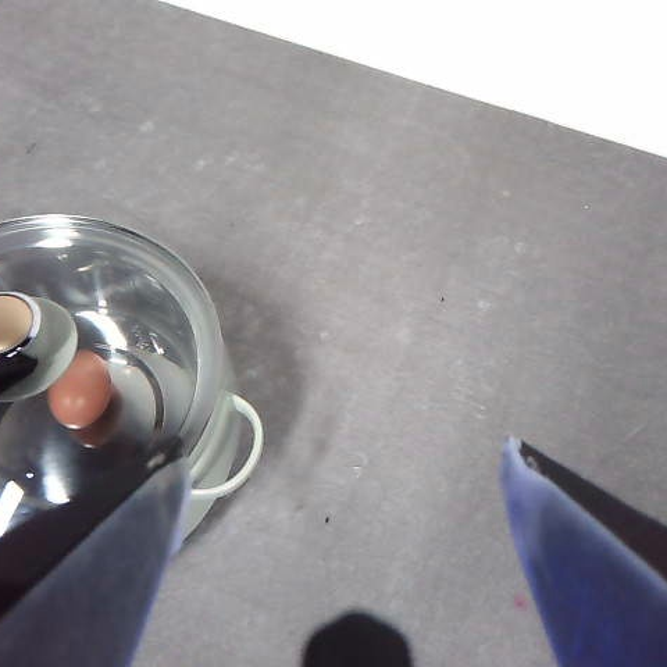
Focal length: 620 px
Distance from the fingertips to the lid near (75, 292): 38.0 cm.
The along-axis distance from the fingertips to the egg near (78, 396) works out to 23.1 cm.
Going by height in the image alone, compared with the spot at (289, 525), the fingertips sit higher.
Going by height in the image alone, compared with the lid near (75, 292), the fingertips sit lower.
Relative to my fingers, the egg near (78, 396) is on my left.
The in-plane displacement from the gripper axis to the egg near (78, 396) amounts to 16.5 cm left and 10.5 cm down.
